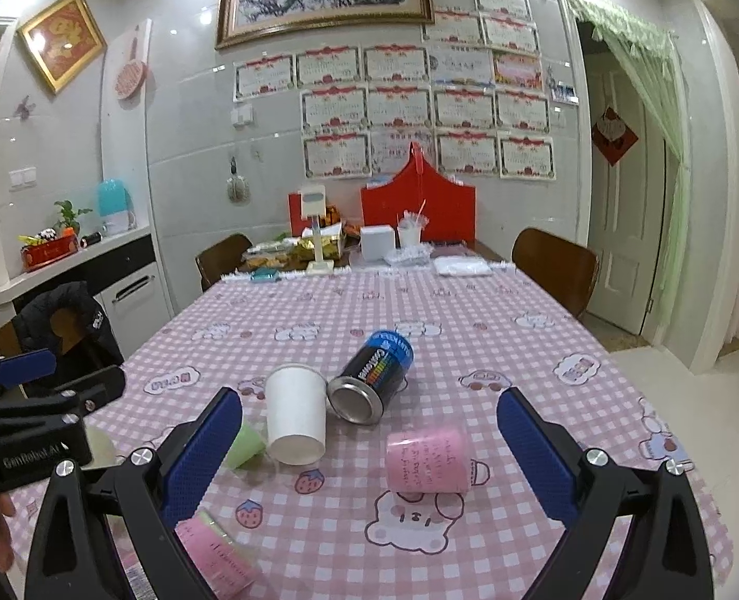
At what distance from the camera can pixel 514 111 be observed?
3.606 ft

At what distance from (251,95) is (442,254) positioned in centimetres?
105.8

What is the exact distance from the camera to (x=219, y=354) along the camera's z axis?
48.5 centimetres

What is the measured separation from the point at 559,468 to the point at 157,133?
5.783ft

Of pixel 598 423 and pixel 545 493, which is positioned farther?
pixel 598 423

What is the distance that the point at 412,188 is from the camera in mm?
1056

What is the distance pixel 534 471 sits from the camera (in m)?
0.079

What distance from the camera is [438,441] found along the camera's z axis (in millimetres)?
232

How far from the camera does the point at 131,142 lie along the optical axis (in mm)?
1136

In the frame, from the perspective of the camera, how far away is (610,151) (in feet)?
5.126

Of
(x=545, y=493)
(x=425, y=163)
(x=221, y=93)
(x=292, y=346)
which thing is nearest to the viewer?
(x=545, y=493)

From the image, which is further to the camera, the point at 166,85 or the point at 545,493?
the point at 166,85

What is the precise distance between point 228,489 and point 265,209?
124.7cm

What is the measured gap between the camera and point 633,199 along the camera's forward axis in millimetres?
1521

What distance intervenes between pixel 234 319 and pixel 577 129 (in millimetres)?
1571

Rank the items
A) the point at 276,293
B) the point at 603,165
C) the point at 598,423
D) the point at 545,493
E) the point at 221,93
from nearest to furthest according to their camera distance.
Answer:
the point at 545,493, the point at 598,423, the point at 276,293, the point at 221,93, the point at 603,165

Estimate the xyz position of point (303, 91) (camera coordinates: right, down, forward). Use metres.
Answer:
(-0.271, -0.864, 1.107)

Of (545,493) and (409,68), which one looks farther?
(409,68)

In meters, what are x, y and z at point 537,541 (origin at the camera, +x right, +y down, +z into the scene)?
(0.136, 0.195, 0.175)

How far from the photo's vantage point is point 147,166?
3.978 ft

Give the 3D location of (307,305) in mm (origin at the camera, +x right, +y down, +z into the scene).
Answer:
(-129, 12, 653)

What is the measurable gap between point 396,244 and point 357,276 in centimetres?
21.8

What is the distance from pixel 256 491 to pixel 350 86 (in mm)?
1352
